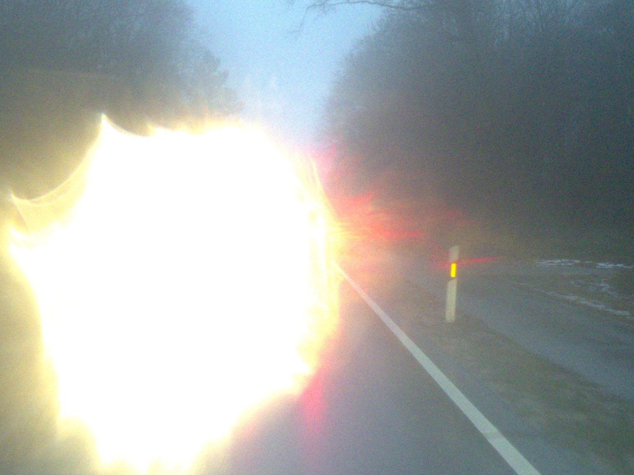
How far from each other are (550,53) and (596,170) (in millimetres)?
4797

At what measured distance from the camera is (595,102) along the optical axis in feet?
177

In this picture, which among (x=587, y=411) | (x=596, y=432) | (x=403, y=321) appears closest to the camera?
(x=596, y=432)

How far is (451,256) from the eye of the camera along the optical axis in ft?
62.9

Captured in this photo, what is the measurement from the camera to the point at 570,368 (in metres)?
14.4

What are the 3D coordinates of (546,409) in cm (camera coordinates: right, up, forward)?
(180, -135, 1105)

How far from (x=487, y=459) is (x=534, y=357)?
250 inches

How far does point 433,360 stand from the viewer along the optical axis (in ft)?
46.4

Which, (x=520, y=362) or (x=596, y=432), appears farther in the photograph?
(x=520, y=362)

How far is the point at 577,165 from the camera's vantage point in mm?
54093

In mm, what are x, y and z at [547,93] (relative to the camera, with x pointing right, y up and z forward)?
(8908, 5507, 54193)

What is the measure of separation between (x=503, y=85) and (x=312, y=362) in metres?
38.2

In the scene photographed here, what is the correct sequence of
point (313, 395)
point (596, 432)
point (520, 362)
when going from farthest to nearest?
point (313, 395), point (520, 362), point (596, 432)

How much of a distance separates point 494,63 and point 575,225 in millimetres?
8972

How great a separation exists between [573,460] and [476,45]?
170ft

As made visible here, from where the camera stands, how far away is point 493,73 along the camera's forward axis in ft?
195

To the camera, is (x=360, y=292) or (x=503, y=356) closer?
(x=503, y=356)

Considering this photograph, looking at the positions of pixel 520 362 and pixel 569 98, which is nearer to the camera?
pixel 520 362

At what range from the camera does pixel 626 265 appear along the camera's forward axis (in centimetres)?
4456

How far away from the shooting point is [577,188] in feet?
176

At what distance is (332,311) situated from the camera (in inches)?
907

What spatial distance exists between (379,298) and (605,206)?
1275 inches

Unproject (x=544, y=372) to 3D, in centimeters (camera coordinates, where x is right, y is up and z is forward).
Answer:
(221, -131, 1367)
